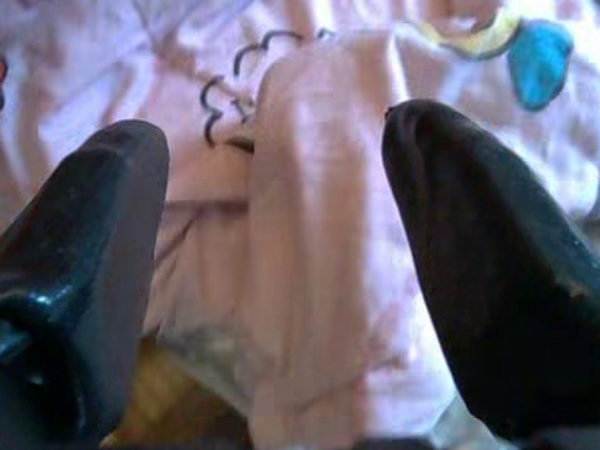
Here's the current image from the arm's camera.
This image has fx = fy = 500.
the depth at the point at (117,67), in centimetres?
33.1
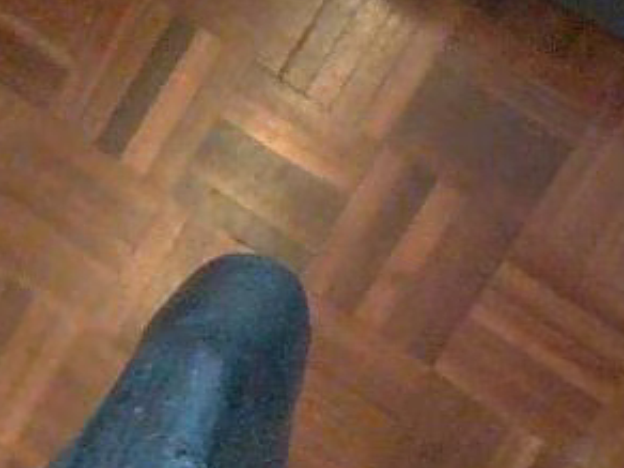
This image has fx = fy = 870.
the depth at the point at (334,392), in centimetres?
67.7
